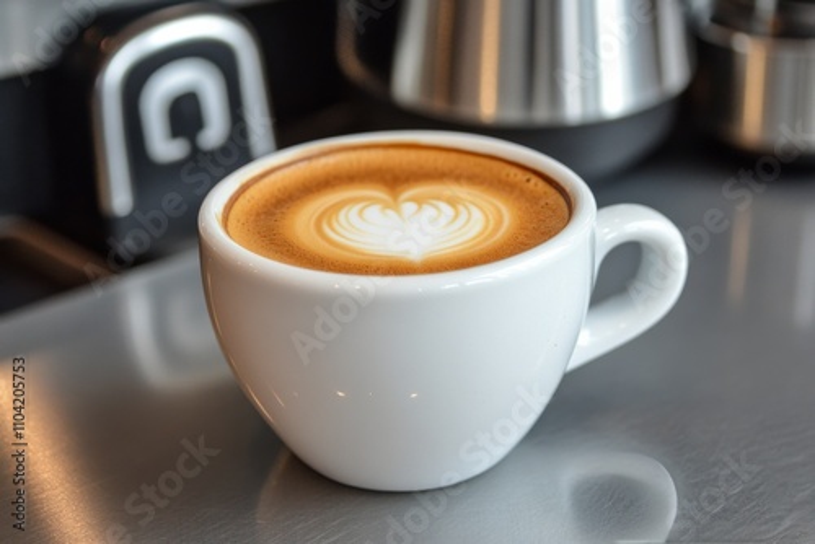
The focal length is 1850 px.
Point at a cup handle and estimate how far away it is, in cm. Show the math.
Pixel: (641, 287)
Endpoints: (574, 368), (657, 212)
Size in pixels = sqrt((657 - 574)**2 + (368 - 212)**2) = 177 px
Real size ~ 4.5 cm
Distance = focal length * real size / size in pixels = 1850 * 4.5 / 177 = 47.0 cm
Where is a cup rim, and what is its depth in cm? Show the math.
Pixel: (409, 280)
Endpoints: (198, 219), (592, 202)
Size in pixels = sqrt((592 - 198)**2 + (219 - 202)**2) = 394 px
Real size ~ 9.3 cm
Distance = focal length * real size / size in pixels = 1850 * 9.3 / 394 = 43.7 cm
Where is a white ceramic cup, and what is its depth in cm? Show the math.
Pixel: (429, 331)
Endpoints: (233, 370), (683, 282)
Size in pixels = sqrt((683 - 233)**2 + (370 - 282)**2) = 459 px
Real size ~ 10.5 cm
Distance = focal length * real size / size in pixels = 1850 * 10.5 / 459 = 42.3 cm
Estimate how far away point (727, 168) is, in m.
0.617
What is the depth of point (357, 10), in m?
0.586
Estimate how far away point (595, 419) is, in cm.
47.7
